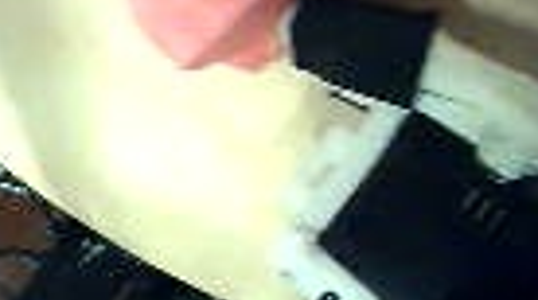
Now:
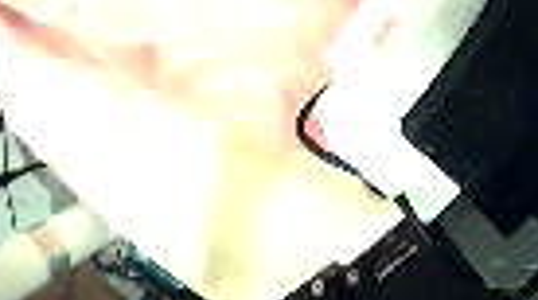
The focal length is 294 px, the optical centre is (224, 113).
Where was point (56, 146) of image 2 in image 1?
out of view
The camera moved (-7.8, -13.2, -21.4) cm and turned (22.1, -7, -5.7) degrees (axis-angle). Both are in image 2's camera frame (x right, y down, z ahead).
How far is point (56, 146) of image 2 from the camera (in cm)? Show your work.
Match in image 1: out of view, so can't triangulate
Depth ≈ 49.4 cm
